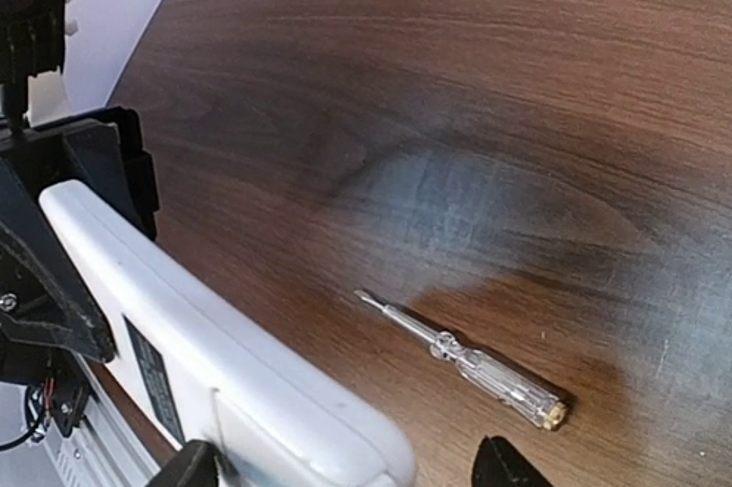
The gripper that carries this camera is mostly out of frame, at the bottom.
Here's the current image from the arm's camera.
The approach depth from the fingertips to the screwdriver at pixel <544, 409> is about 0.075 m.
From the hand's current position, the screwdriver at pixel <544, 409> is to the right.
